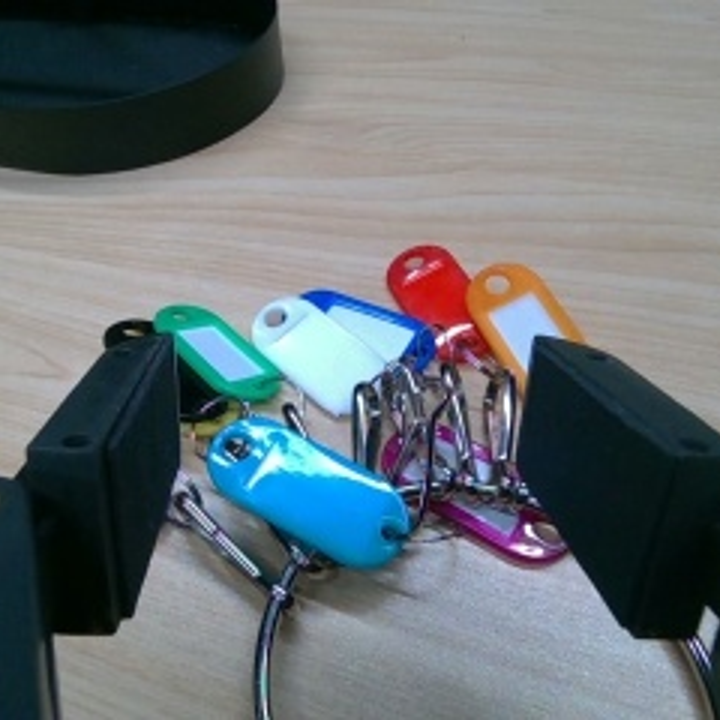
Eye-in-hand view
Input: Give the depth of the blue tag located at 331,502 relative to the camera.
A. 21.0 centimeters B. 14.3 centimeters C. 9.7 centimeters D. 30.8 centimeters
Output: B. 14.3 centimeters
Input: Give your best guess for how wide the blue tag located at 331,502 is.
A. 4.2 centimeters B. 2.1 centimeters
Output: B. 2.1 centimeters
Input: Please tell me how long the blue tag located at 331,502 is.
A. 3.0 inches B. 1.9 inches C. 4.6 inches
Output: B. 1.9 inches
